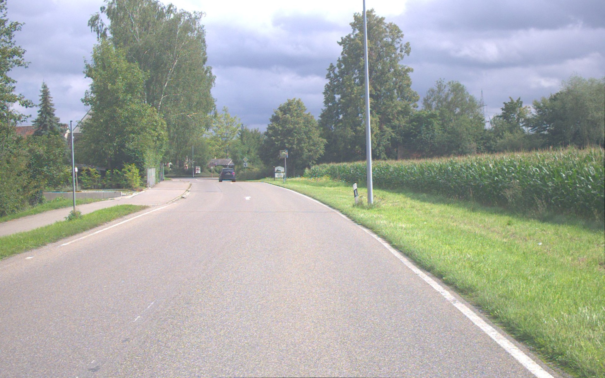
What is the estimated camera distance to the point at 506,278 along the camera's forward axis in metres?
13.1

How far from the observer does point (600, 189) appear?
95.1 ft

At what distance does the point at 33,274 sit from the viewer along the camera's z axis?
614 inches

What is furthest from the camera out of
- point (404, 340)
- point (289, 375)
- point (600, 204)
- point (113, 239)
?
point (600, 204)

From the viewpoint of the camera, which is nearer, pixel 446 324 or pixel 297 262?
pixel 446 324

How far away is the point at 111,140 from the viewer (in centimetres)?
6993

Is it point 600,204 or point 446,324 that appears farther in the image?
point 600,204

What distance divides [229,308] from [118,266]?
17.7ft

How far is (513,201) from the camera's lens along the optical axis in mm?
40702

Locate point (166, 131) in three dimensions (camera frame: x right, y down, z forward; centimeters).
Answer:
(-948, -382, 7665)

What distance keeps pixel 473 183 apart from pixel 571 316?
38.2m

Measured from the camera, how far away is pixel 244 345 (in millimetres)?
8918

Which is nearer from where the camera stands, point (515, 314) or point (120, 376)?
point (120, 376)

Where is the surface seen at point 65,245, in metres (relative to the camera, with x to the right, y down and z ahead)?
(-4.66, 1.19, 21.41)

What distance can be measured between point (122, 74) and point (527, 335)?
6212 cm

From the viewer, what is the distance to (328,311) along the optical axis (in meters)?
11.0

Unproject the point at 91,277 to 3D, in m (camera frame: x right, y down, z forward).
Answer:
(-2.84, 1.25, 14.69)

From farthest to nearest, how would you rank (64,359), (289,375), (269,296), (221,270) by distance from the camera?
(221,270), (269,296), (64,359), (289,375)

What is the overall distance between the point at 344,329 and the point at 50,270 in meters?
7.63

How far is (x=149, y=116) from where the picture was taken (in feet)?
252

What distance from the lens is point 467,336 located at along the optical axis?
30.9 feet

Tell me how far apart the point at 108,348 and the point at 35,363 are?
0.81 meters

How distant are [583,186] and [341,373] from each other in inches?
981
